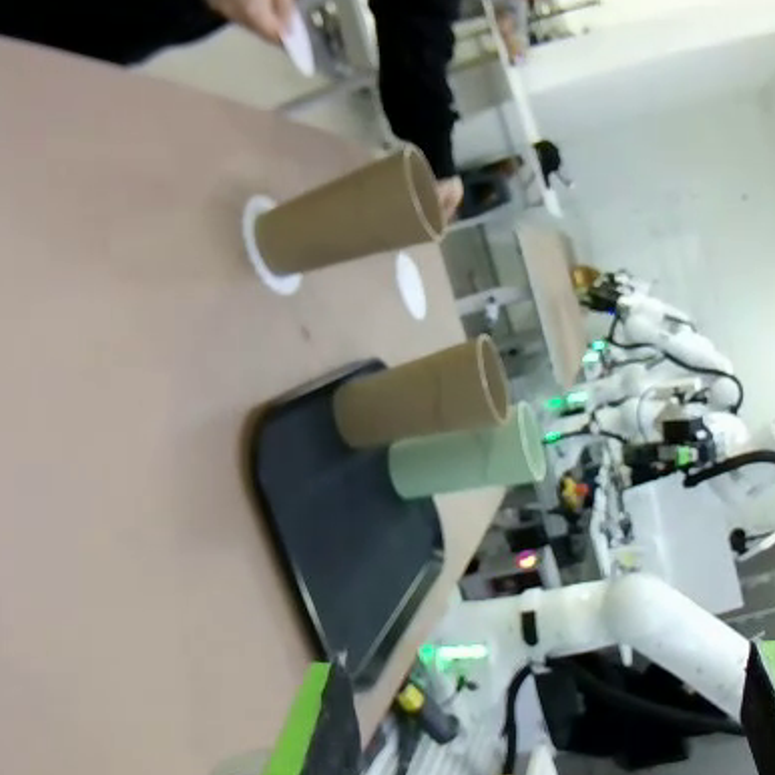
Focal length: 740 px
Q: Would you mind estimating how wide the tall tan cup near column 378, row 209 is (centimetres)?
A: Approximately 7.1 centimetres.
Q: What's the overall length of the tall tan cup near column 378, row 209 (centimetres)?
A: Approximately 16.7 centimetres.
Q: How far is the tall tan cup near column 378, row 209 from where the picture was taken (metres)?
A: Approximately 0.591 metres.
